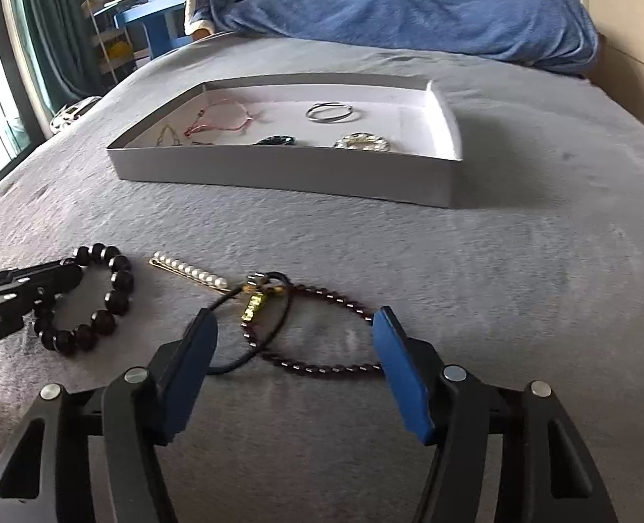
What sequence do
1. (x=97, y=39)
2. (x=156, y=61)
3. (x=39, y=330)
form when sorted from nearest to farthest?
(x=39, y=330), (x=156, y=61), (x=97, y=39)

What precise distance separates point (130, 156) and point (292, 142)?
0.143 m

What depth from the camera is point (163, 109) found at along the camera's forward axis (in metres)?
0.286

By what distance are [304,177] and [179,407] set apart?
0.540 feet

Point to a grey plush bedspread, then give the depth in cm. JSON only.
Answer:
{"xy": [523, 260], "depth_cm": 16.2}

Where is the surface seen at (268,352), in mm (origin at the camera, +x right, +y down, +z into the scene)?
(-23, 41, 132)

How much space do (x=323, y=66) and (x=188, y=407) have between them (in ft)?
1.828

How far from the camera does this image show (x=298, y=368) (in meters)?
0.128

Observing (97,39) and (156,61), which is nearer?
(156,61)

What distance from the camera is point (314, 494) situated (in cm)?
9.1

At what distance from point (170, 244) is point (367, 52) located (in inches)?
25.07

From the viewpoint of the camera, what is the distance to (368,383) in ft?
0.403

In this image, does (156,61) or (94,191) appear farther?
(156,61)

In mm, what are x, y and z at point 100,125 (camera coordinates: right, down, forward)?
(-351, -214, 367)

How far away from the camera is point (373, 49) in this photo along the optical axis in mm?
652

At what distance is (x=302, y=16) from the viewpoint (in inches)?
29.64

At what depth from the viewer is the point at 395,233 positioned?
0.600 feet

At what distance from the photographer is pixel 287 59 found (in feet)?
1.764

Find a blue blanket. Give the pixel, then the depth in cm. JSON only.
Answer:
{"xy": [422, 13], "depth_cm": 65.3}

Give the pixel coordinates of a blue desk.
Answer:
[155, 15]
